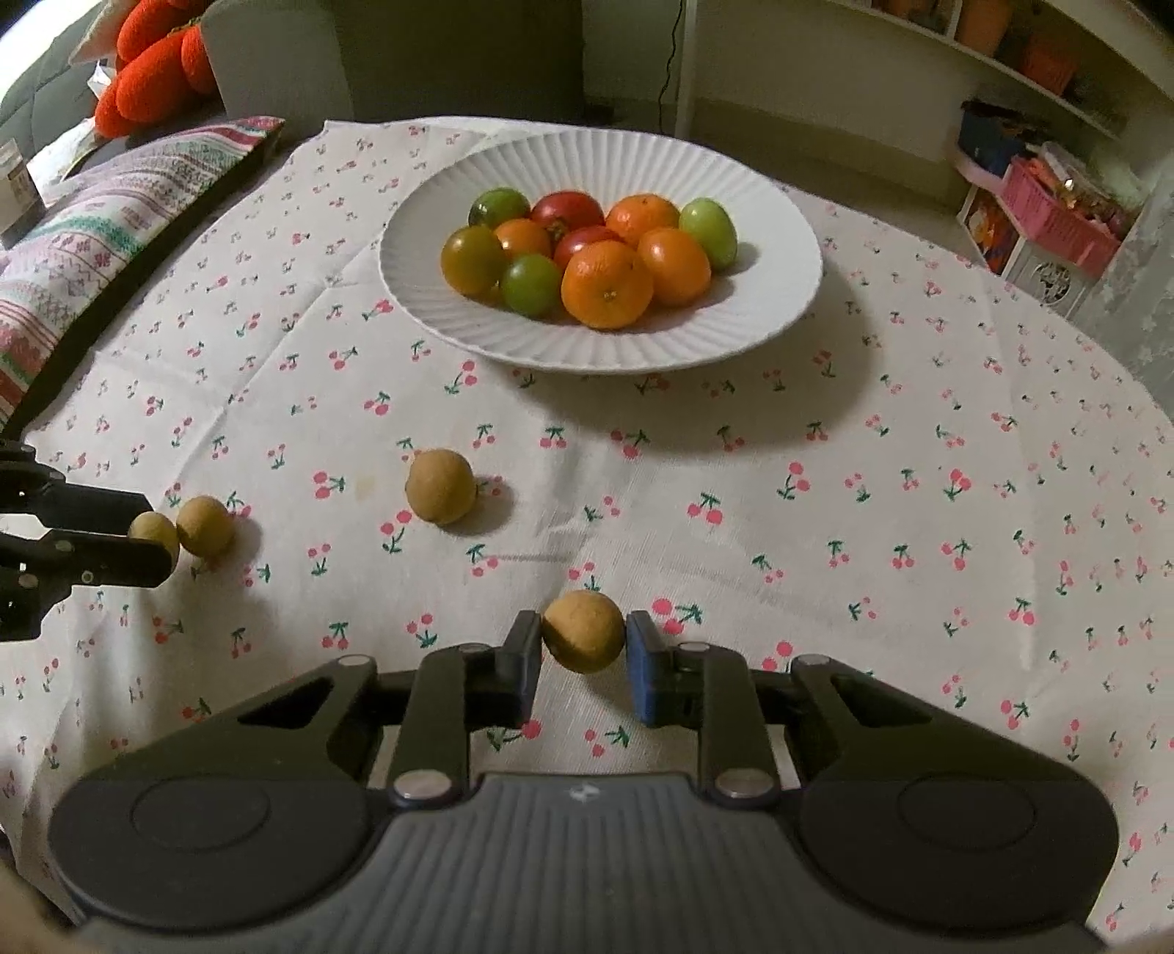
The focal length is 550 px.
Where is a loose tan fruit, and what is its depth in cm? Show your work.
Pixel: (441, 486)
Endpoints: (430, 523), (454, 451)
Size in pixels = √((454 − 430)² + (523 − 451)²) = 76 px
Physical size ≈ 2.7 cm
Depth = focal length × physical size ÷ size in pixels = 550 × 2.7 ÷ 76 = 19.5 cm
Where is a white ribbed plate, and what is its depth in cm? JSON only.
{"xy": [602, 353], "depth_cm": 19.7}
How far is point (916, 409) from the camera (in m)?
0.232
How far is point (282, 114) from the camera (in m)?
0.382
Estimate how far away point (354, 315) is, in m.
0.264
